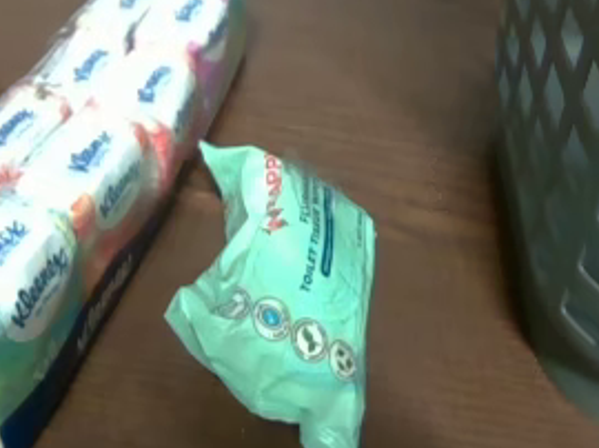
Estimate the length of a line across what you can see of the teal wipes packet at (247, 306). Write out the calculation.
Physical size ≈ 6.5 cm
Edge pixels: (174, 300), (364, 317)
Apparent size = sqrt((364 - 174)^2 + (317 - 300)^2) = 191 px
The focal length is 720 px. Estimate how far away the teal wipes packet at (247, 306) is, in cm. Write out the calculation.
Distance from the camera = focal length * physical size / apparent size = 720 * 6.5 / 191 = 24.5 cm
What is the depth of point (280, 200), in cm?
25.9
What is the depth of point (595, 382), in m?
0.260
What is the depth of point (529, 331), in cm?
29.5
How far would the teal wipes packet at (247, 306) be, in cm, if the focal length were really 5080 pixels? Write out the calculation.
Distance from the camera = focal length * physical size / apparent size = 5080 * 6.5 / 191 = 172.9 cm
